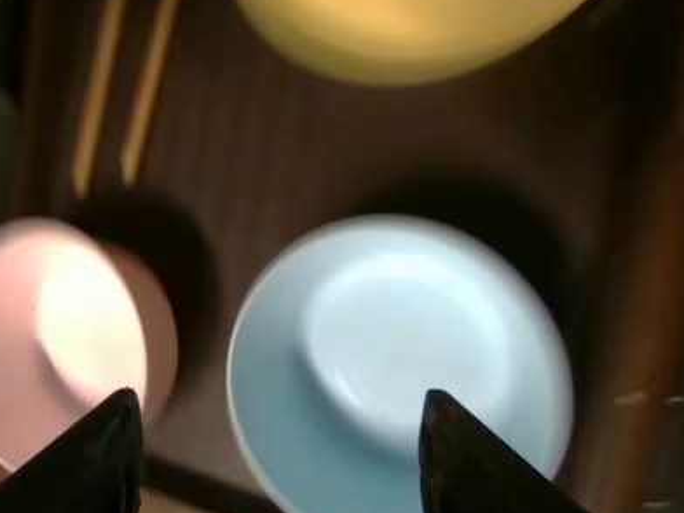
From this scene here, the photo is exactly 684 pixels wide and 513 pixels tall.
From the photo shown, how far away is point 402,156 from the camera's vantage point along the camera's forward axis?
0.254m

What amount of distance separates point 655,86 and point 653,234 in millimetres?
57

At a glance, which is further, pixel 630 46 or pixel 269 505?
pixel 269 505

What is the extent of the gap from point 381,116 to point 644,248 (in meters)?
0.117

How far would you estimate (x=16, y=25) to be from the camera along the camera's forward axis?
1.002ft

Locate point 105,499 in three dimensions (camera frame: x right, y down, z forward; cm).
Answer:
(-3.6, 3.7, 8.3)

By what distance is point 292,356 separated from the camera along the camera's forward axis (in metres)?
0.256

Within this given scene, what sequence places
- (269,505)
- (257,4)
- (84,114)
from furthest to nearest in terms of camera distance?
(84,114) > (269,505) > (257,4)

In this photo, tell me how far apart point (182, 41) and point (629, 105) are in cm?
20.6

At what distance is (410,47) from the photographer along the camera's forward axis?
0.810ft

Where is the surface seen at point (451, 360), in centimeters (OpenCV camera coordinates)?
(4.5, 4.3, 24.6)

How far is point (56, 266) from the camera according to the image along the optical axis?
27.4 centimetres

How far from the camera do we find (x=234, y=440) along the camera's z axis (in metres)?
0.278

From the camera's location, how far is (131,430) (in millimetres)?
92

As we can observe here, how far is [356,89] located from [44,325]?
0.688ft

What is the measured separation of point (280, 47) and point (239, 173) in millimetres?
64

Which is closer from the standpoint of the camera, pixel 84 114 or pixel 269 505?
pixel 269 505

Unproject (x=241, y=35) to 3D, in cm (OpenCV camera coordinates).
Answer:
(-5.0, -10.9, 27.2)

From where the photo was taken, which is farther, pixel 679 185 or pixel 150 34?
pixel 150 34

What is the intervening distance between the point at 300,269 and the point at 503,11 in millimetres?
135

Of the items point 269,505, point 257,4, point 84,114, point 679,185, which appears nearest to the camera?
point 679,185

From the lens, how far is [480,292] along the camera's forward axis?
0.238 m

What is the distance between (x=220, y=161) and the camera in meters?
0.277
